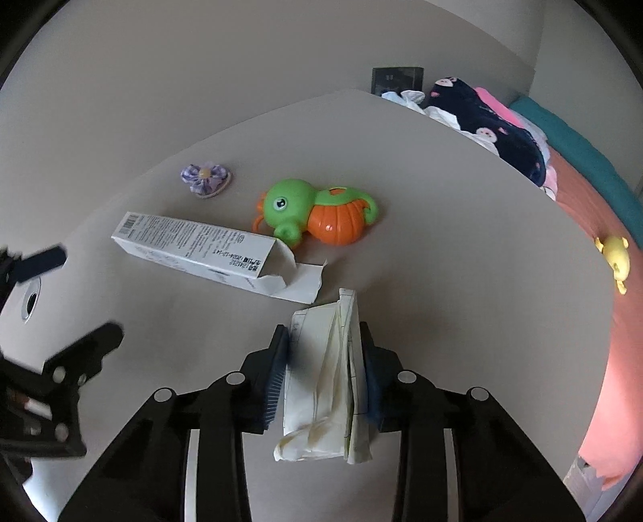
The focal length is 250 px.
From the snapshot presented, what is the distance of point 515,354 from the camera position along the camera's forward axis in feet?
0.38

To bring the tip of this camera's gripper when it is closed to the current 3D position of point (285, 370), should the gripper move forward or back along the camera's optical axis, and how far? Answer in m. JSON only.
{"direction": "back", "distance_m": 0.026}

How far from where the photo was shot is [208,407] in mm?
61

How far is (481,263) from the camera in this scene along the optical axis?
0.15 m

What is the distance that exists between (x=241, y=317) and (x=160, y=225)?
0.09m

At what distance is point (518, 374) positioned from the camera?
0.11m

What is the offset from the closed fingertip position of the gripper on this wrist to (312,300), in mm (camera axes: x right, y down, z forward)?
(-6, -20, 7)

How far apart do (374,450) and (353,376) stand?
49mm

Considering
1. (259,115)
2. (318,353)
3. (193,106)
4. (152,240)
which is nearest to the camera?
(318,353)

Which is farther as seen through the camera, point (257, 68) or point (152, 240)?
point (257, 68)

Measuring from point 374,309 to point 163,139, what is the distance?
283mm

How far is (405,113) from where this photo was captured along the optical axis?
27.8 cm

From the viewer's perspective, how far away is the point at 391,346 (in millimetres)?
124

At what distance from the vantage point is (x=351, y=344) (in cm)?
9.7

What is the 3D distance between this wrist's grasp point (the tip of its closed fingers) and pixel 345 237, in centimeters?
6.1

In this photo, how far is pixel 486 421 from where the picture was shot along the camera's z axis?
0.05 meters

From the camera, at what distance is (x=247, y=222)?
0.17 m

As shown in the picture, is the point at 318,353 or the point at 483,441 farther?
the point at 318,353

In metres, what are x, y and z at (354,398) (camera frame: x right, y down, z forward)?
(0.012, 0.048, 0.085)

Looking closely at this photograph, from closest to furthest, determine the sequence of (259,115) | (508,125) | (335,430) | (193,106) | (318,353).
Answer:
(335,430), (318,353), (193,106), (259,115), (508,125)

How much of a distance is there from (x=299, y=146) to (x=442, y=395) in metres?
0.24

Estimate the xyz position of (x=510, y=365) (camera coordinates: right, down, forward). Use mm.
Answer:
(117, 58, 111)

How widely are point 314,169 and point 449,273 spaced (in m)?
0.14

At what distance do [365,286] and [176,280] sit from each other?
123mm

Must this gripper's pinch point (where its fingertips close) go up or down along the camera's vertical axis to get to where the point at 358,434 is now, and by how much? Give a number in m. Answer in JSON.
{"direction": "down", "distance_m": 0.025}

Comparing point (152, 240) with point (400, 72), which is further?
point (400, 72)

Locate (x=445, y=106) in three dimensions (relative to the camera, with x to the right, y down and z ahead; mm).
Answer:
(255, -342, 377)
